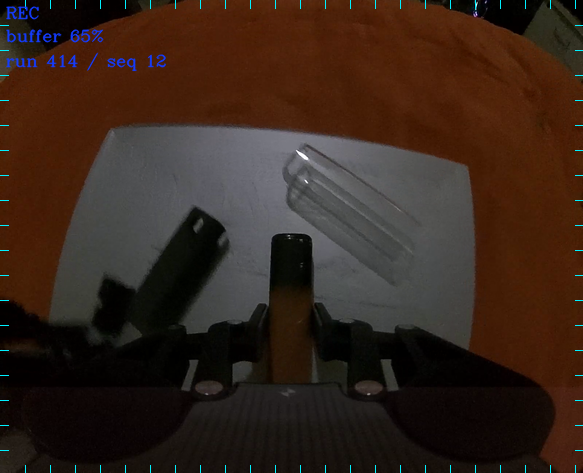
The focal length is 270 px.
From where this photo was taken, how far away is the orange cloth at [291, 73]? 263 millimetres
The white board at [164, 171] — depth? 210 millimetres
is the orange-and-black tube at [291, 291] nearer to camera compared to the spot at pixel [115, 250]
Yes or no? yes
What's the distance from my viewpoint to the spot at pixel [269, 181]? 199 millimetres
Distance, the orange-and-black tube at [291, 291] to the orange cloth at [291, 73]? 256 millimetres
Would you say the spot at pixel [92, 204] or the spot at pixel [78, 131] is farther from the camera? the spot at pixel [78, 131]
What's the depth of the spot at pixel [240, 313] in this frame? 175 millimetres
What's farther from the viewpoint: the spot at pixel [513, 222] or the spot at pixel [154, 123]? the spot at pixel [154, 123]
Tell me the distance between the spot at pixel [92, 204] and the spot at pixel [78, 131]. 170 millimetres
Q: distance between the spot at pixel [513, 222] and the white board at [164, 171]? 328 millimetres
